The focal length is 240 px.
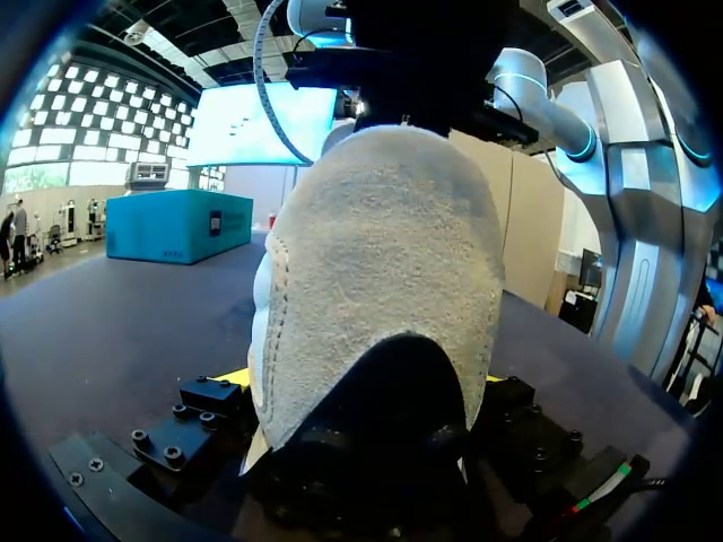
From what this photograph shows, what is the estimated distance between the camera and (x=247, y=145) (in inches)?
51.02

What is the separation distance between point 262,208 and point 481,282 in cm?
259.7

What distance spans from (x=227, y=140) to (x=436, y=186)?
1756 mm

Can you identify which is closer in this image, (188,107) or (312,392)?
(312,392)

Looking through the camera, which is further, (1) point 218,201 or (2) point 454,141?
(2) point 454,141

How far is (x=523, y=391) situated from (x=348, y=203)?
0.09 meters

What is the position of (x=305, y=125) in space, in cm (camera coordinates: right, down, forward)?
(-35.7, -100.4, 133.6)

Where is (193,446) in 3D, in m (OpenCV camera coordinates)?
(-0.040, 0.042, 0.036)

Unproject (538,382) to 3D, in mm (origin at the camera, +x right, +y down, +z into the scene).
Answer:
(147, 87, 141)

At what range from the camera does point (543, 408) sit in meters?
0.11

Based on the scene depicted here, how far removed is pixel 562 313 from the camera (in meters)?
1.84

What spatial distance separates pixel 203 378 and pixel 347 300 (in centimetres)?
6.2

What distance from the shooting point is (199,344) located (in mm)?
151

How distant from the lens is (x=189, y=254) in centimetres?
35.6

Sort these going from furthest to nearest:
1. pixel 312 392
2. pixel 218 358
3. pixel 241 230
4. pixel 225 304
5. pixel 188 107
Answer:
pixel 188 107 > pixel 241 230 > pixel 225 304 > pixel 218 358 > pixel 312 392

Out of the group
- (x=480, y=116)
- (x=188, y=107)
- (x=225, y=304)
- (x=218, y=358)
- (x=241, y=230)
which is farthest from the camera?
(x=188, y=107)

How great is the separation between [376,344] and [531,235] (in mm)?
2844

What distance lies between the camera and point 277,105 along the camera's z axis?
4.116ft

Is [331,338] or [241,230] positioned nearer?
[331,338]

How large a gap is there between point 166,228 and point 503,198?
2.62 meters

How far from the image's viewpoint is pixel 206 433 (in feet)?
0.15

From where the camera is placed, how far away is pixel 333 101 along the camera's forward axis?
1.31 meters

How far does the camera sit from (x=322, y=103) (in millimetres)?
1306
